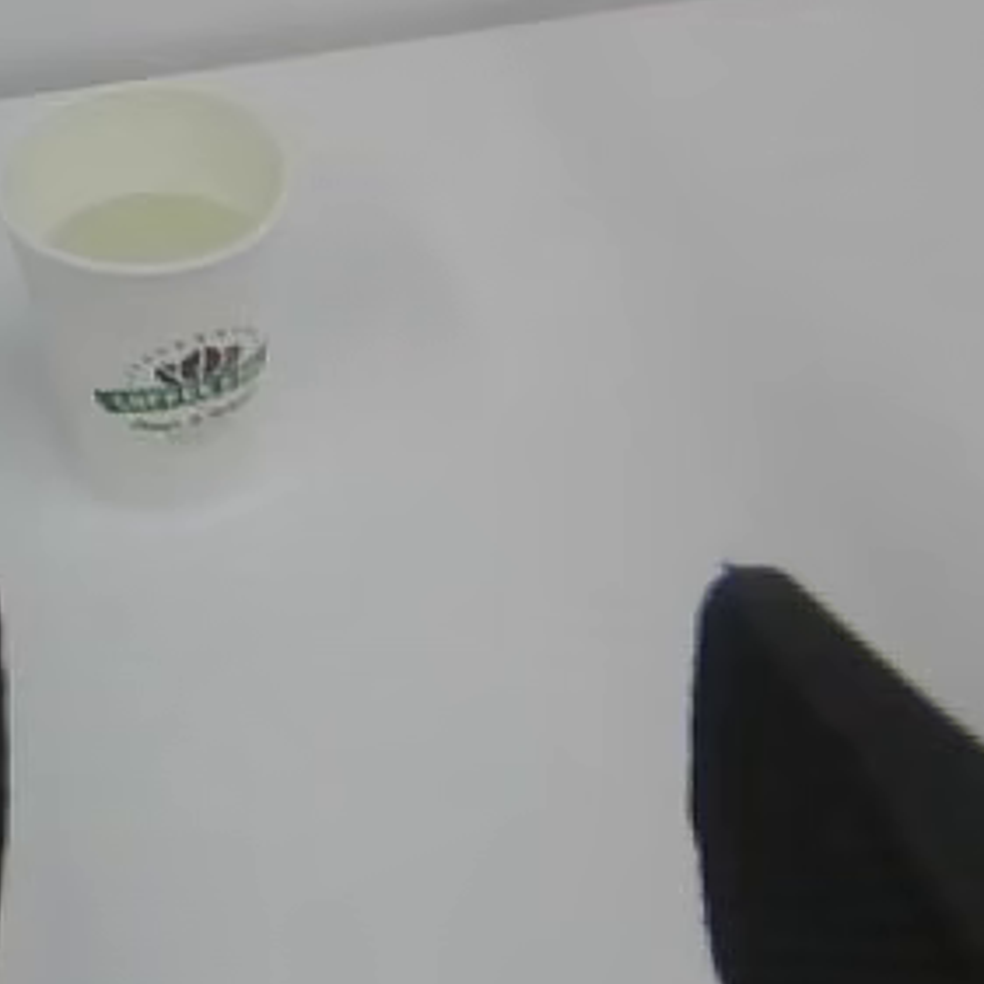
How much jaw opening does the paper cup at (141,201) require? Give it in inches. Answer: The paper cup at (141,201) has a width of 2.5in.
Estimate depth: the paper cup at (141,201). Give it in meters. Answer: The range from the camera to the paper cup at (141,201) is 0.524m.
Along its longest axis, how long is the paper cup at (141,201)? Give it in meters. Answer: The estimated length of the paper cup at (141,201) is 0.126m.
